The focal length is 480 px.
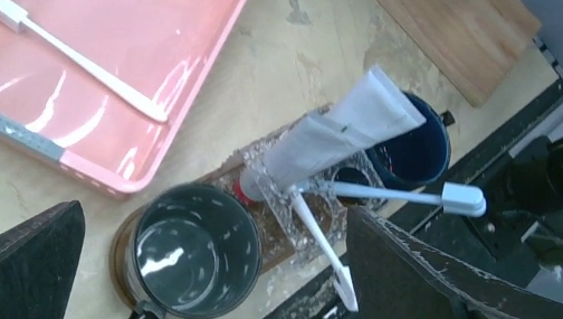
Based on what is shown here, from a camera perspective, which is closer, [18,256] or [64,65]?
[18,256]

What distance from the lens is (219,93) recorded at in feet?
1.626

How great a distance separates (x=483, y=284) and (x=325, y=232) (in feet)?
0.954

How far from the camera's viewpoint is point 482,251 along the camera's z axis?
568mm

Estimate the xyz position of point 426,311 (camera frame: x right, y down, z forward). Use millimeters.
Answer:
(25, 27, 90)

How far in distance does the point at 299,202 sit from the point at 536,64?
21.15 inches

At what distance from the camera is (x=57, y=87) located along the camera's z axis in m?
0.422

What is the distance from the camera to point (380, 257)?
0.380 feet

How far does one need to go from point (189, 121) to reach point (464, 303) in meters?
0.416

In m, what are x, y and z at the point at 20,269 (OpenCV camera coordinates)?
(-0.056, 0.024, 0.100)

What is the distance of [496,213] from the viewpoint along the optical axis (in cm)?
58.9

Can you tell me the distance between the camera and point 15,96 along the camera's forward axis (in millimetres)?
404

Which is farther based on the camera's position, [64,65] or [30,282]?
[64,65]

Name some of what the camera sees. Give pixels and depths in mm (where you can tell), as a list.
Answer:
- dark brown oval tray (277, 252): 426 mm
- pale squeeze tube (344, 125)

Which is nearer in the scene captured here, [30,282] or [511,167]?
[30,282]

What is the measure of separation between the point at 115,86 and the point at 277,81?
7.03 inches

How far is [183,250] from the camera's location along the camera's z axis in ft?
1.300

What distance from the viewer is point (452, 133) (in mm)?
617
